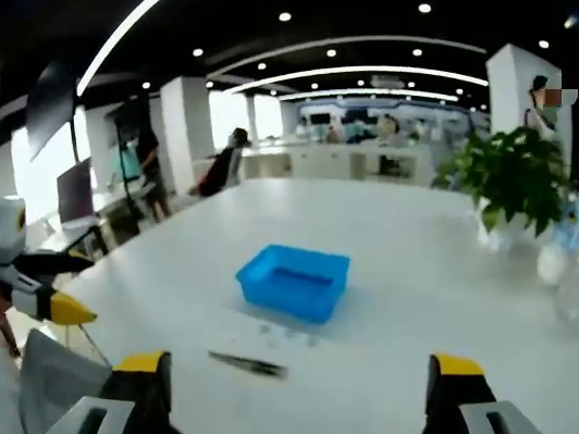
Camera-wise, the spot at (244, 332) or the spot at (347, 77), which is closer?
The spot at (244, 332)
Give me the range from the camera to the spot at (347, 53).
129.8in
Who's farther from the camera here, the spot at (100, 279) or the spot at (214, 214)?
The spot at (214, 214)
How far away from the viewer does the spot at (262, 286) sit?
13.6in
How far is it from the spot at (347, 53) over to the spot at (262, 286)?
173.0in
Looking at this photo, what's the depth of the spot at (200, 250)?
21.3in
